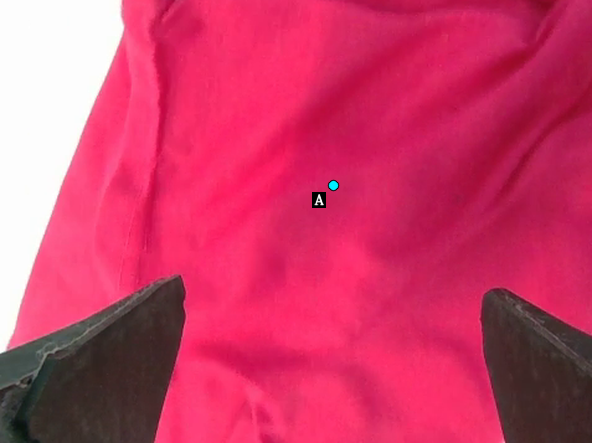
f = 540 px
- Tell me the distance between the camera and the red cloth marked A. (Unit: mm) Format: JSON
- {"result_mm": 212}
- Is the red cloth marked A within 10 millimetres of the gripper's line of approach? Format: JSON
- {"result": false}
